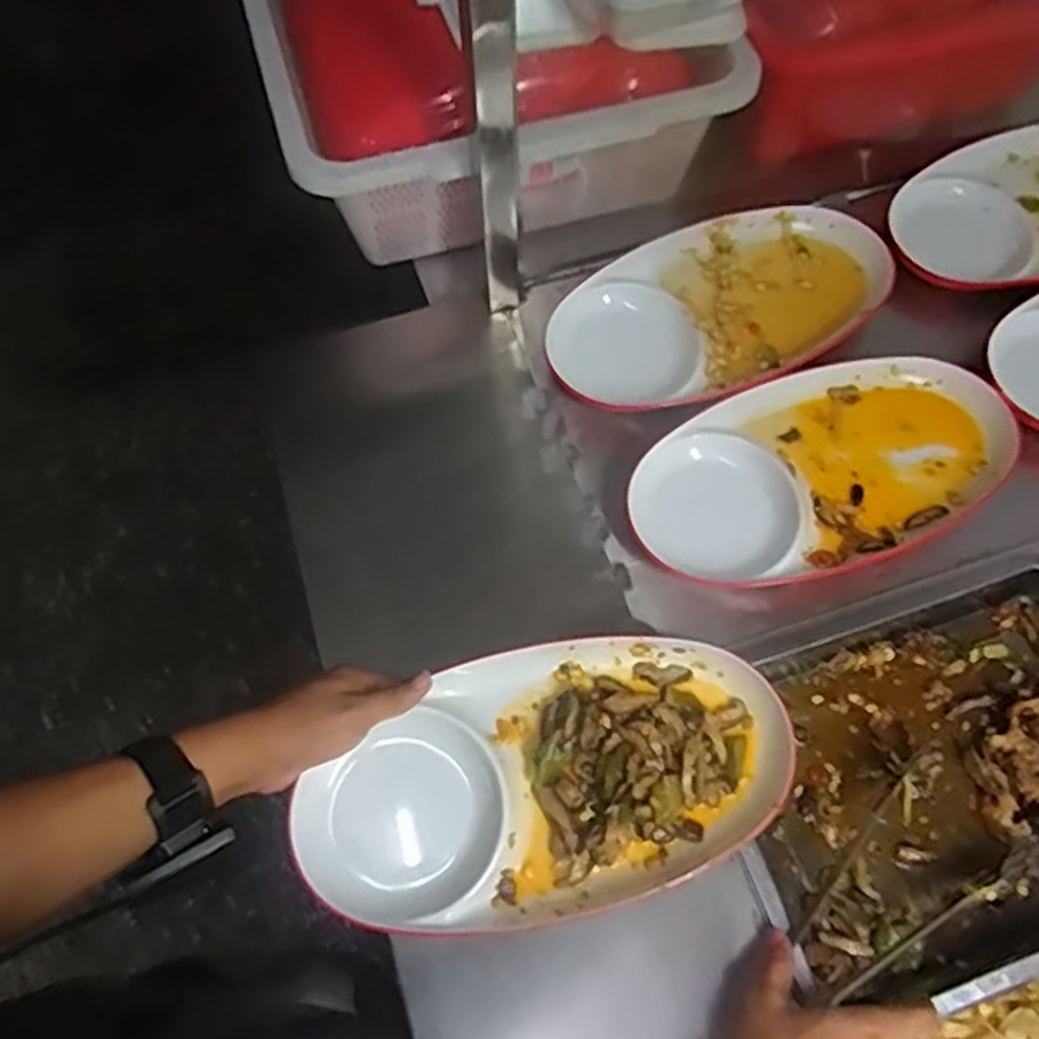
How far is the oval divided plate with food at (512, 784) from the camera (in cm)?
57.8
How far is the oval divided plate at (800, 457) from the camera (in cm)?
70.9
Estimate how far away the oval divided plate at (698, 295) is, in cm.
79.4
